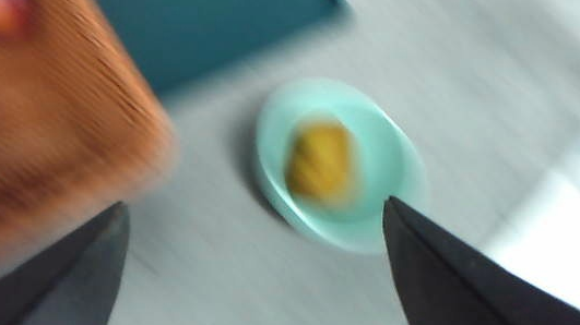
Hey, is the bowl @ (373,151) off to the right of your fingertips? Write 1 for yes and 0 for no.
1

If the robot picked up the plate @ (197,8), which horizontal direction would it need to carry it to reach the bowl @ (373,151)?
right

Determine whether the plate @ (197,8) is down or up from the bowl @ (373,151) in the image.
up

